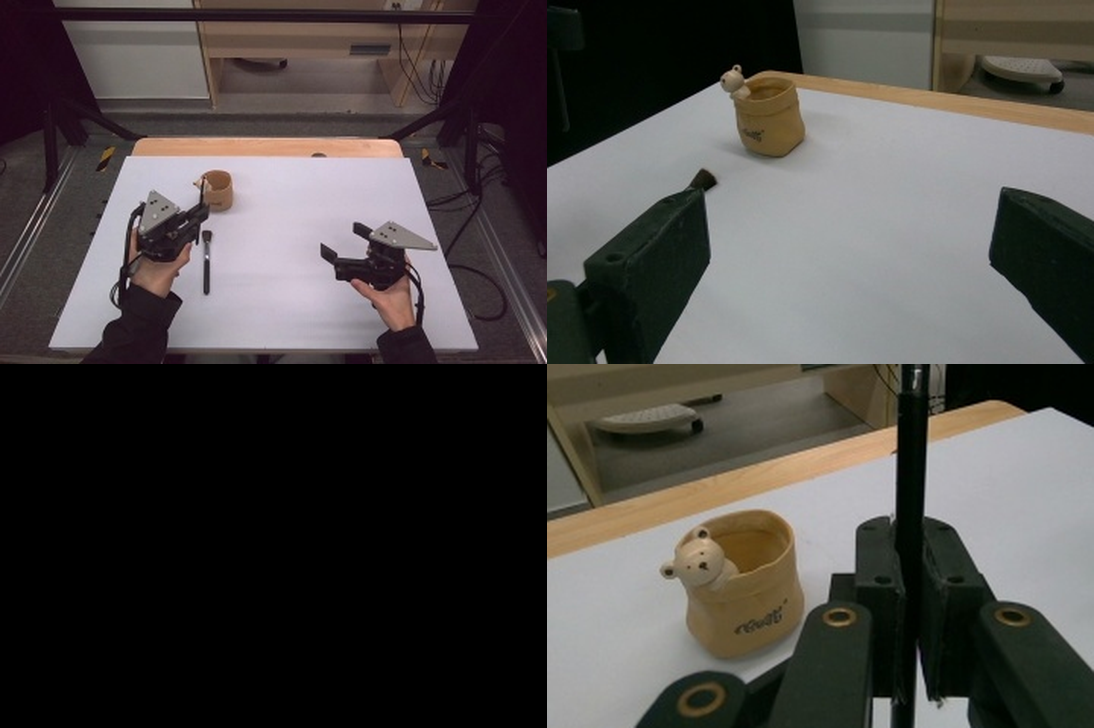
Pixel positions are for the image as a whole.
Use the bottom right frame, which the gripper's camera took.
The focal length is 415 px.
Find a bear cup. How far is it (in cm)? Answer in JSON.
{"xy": [742, 580], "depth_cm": 25.1}
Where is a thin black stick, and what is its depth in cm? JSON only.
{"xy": [911, 471], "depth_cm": 9.0}
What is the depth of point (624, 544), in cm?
38.6
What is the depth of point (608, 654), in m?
0.295
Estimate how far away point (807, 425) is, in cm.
191.1
